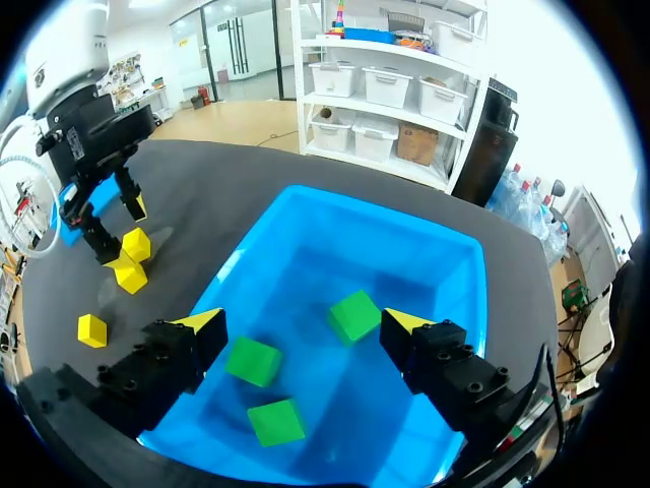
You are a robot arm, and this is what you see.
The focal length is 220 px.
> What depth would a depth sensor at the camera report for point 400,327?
About 84 mm.
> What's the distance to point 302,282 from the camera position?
About 193 mm.
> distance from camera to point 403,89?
About 926 mm.
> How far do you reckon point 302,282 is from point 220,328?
About 107 mm.
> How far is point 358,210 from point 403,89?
About 1219 mm.
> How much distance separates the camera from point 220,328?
About 93 mm.
